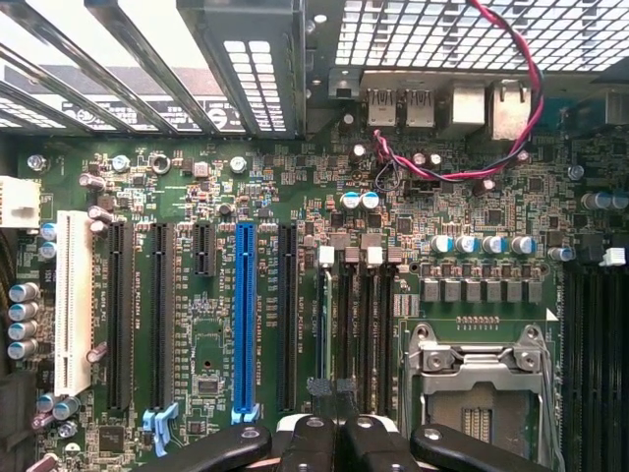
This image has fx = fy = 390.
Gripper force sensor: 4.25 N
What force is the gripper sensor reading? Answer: 4.25 N
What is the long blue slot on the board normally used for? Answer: It is used to plug an expansion card, such as a graphics card, into the computer.
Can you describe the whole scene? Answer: The camera looks down at a green computer motherboard inside a metal case. It has rows of long expansion and memory slots, many small round capacitors and a metal-framed processor socket near the bottom. Black gripper fingers reach in from the bottom edge, and a twisted red and black cable loops across the upper right.
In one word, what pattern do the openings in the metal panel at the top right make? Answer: Grid
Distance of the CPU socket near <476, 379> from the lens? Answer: 18.7 cm.
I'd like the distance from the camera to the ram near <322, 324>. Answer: 19.0 cm.
